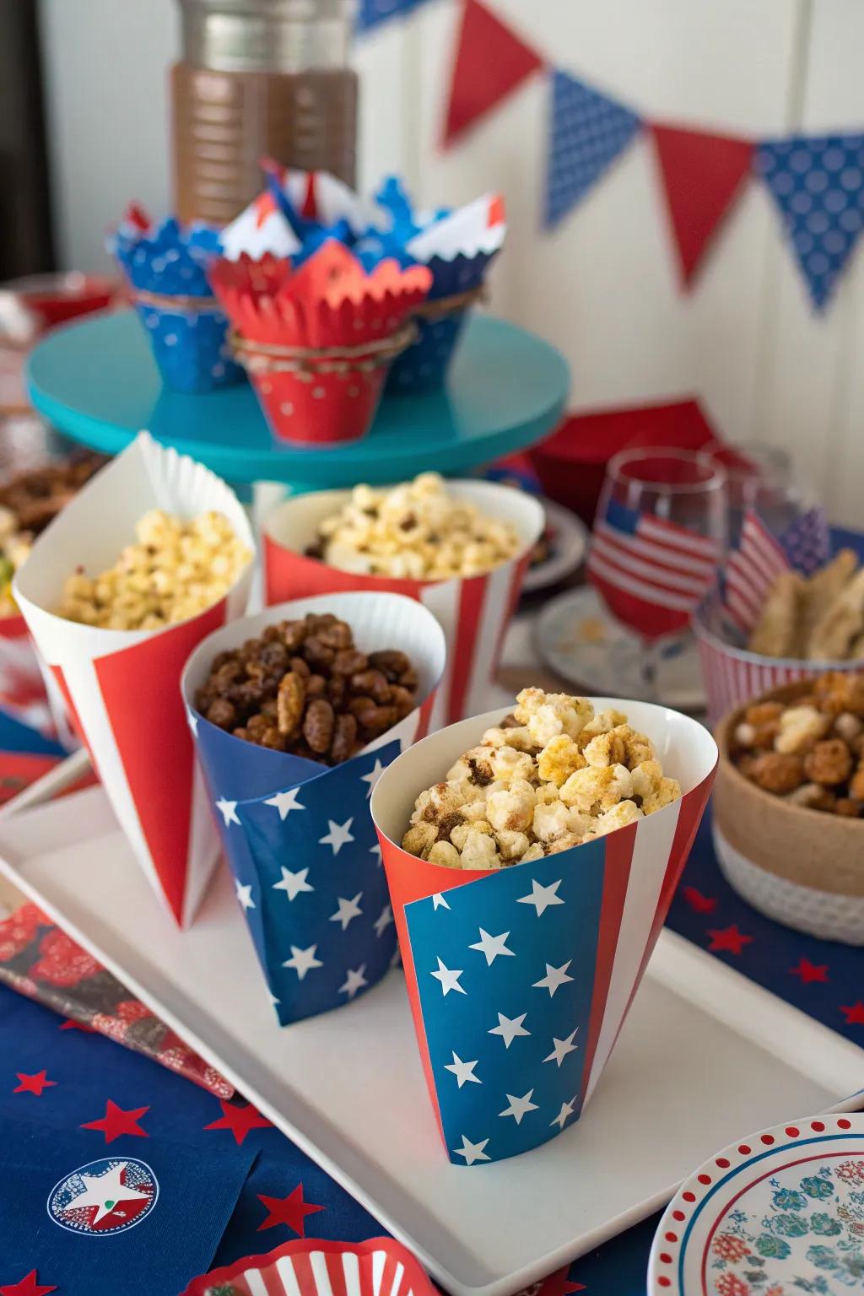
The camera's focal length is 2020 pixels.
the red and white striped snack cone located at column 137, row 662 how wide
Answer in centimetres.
~7.9 centimetres
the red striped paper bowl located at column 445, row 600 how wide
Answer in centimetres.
~11.0 centimetres
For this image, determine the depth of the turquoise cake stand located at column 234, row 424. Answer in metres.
~0.939 metres
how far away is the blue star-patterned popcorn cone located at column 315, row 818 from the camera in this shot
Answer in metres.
~0.707 metres
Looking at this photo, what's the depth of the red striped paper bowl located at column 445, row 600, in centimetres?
~81.8 centimetres
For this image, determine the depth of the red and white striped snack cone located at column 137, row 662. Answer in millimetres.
~759 millimetres
